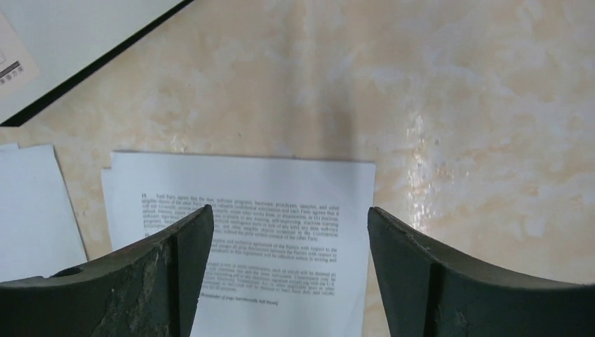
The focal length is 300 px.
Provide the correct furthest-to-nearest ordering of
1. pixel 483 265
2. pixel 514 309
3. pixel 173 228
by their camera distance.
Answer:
pixel 173 228, pixel 483 265, pixel 514 309

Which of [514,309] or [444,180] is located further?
[444,180]

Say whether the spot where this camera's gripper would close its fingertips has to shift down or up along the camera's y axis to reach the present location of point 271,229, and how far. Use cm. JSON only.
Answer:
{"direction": "down", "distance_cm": 2.6}

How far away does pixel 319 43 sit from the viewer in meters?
0.206

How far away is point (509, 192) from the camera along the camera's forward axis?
0.209 metres

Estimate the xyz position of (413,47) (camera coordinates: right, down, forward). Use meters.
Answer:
(0.076, -0.081, 0.198)

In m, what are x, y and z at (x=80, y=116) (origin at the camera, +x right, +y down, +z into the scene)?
(-0.176, -0.043, 0.242)

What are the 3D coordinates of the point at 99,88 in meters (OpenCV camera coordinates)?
(-0.155, -0.064, 0.235)

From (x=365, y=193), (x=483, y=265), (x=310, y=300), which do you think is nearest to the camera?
(x=483, y=265)

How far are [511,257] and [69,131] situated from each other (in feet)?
1.175

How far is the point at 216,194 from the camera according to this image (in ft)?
0.787

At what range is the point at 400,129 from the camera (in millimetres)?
210

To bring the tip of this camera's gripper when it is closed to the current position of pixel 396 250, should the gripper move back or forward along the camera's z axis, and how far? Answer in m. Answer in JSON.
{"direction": "back", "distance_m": 0.042}

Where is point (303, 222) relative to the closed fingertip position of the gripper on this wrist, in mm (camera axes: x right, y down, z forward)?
(8, 20, 86)

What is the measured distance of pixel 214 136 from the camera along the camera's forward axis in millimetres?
230

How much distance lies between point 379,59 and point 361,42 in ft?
0.053

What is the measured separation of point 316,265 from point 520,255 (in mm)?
149

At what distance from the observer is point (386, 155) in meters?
0.216

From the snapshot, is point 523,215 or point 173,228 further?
point 523,215

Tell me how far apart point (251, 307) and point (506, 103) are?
24.7 centimetres

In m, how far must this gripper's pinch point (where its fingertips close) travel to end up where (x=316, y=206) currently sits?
0.084

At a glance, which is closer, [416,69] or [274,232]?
[416,69]

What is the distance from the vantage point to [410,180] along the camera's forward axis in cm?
21.7

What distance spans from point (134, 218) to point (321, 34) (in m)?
0.209

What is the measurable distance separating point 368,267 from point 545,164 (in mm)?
141

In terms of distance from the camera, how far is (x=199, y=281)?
128mm

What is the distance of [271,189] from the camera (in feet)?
0.763
